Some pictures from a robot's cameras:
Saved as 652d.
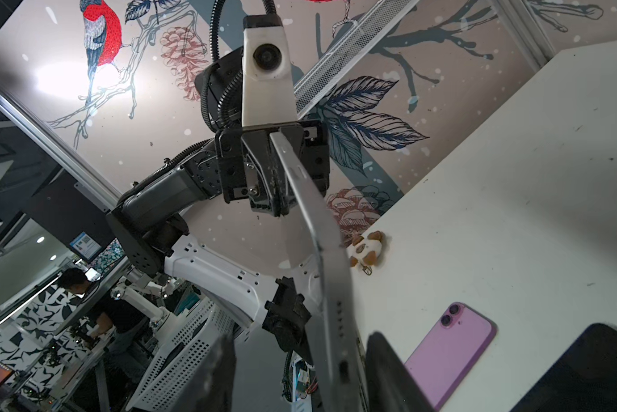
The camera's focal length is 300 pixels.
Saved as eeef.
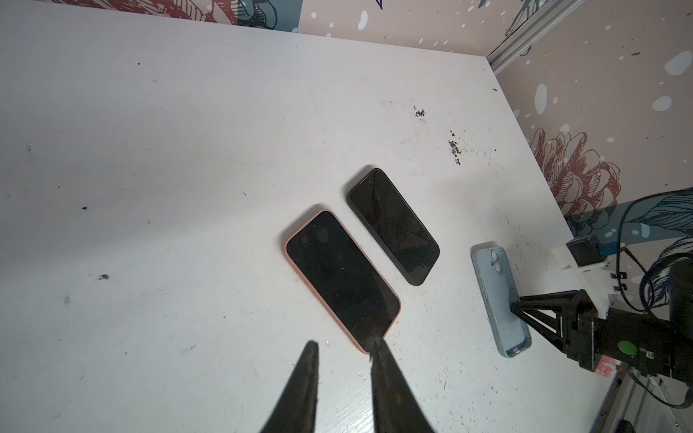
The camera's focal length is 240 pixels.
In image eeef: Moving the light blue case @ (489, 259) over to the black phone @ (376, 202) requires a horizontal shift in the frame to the left.
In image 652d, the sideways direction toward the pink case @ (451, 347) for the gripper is right.
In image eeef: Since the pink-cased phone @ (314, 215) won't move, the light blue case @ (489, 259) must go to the left in the image to meet it.
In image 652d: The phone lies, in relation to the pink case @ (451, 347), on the right side of it in the image.
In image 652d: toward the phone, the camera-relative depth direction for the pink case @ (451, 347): closer
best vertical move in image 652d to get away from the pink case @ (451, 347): up
